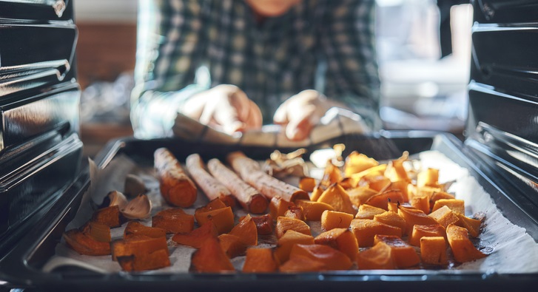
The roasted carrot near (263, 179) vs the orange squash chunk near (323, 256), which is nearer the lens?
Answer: The orange squash chunk sits closer.
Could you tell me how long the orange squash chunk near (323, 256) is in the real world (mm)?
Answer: around 52mm
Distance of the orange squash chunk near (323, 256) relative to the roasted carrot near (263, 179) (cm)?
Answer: The distance is about 20cm.
